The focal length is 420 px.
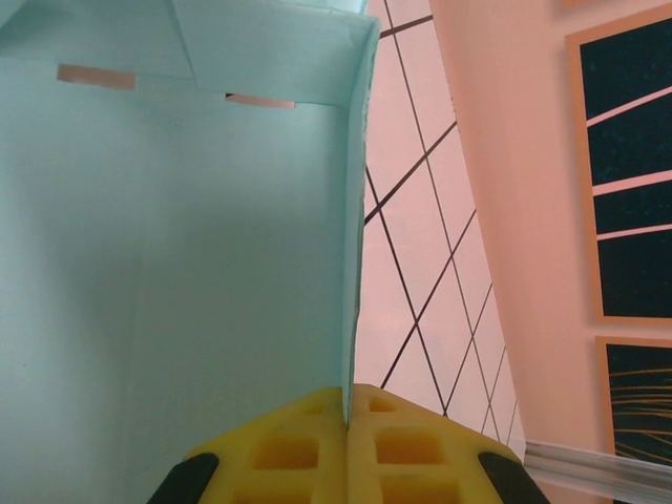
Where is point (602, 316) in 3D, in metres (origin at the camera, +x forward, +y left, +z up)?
(0.495, -0.321, -0.072)

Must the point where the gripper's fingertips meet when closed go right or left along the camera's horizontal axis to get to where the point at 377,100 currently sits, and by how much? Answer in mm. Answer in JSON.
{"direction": "right", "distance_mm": 27}

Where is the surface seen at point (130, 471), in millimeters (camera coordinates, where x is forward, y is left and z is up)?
(130, 65, -68)

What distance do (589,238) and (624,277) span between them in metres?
0.06

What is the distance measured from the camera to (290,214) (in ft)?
0.48

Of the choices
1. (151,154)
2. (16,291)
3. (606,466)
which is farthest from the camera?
(606,466)

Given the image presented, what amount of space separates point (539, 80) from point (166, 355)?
0.42m

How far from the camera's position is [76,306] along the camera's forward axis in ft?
0.41

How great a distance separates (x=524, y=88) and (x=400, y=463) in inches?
16.93

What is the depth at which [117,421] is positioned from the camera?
130 mm

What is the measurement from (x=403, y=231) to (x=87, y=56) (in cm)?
22.8

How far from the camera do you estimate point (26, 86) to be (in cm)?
12.1

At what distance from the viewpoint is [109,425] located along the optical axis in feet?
0.42

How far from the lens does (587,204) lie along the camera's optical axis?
0.44m

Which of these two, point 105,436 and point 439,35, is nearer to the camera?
point 105,436

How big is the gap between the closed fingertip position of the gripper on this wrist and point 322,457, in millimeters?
31

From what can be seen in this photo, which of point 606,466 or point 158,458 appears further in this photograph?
point 606,466

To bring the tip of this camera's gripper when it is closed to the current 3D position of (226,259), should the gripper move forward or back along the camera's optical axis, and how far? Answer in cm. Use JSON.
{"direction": "forward", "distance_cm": 5.1}

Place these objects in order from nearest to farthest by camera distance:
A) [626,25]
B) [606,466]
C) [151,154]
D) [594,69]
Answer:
1. [151,154]
2. [626,25]
3. [594,69]
4. [606,466]

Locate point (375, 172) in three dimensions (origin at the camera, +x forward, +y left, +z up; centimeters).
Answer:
(28.0, -2.7, 5.6)

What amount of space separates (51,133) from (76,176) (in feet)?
0.05

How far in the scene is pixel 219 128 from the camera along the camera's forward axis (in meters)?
0.15

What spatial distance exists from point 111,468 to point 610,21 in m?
0.47

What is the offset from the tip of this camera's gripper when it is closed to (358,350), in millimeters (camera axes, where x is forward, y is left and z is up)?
(160, -12, -23)

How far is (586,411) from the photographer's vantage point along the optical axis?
0.58 m

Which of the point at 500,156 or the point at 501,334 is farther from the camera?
the point at 501,334

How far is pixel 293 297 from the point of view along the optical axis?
143mm
